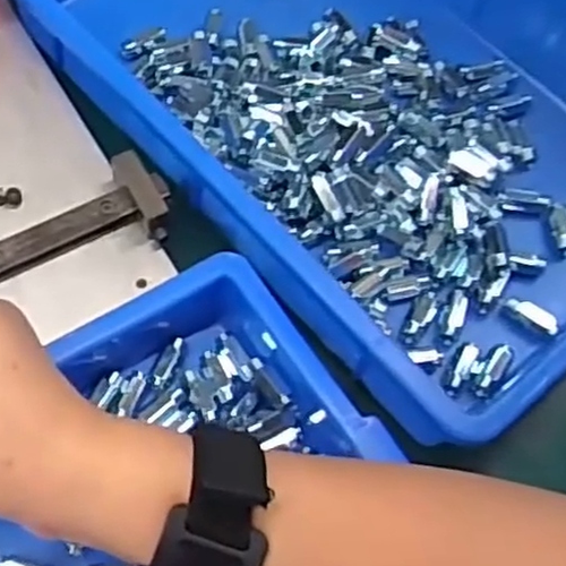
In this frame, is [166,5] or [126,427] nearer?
[126,427]

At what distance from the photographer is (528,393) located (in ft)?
1.219

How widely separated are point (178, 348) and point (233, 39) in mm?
204

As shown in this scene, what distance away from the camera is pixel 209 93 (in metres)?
0.464

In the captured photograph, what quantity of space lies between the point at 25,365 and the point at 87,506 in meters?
0.053

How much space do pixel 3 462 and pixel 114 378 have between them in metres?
0.132

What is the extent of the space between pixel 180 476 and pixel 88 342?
119 mm

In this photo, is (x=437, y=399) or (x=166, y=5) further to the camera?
(x=166, y=5)

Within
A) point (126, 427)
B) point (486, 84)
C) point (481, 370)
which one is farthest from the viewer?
point (486, 84)

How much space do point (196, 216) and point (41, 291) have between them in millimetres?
96

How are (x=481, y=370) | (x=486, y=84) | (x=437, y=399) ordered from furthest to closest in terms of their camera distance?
(x=486, y=84), (x=481, y=370), (x=437, y=399)

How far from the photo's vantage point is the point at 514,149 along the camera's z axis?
0.496m

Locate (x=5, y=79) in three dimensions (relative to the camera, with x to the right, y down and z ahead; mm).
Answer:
(-154, -112, 449)

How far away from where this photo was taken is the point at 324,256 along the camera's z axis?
450 mm

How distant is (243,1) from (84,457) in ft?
1.149

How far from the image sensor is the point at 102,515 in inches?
10.72

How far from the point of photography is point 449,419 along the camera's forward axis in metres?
0.358

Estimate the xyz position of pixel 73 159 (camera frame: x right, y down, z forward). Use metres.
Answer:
(-0.110, -0.065, 0.428)

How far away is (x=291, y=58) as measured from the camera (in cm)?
50.2

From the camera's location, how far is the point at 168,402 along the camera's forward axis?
0.395m

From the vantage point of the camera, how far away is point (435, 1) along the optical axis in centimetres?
53.7

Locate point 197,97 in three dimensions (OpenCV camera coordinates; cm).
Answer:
(-4.8, -10.2, 46.3)

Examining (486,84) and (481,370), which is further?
(486,84)
